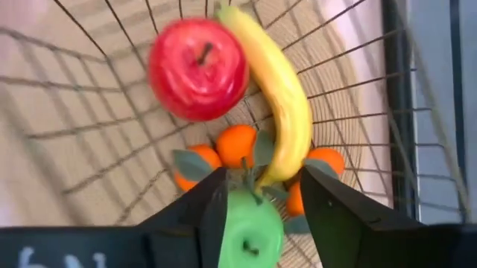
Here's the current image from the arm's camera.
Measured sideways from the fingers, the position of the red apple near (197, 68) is 0.04 m to the left.
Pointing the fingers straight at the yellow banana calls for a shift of 0.02 m to the right and 0.01 m up.
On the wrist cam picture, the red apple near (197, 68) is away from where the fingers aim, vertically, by 0.04 m up.
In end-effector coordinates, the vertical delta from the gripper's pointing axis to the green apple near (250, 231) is 0.08 m down.
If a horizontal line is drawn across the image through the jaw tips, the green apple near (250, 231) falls below it.
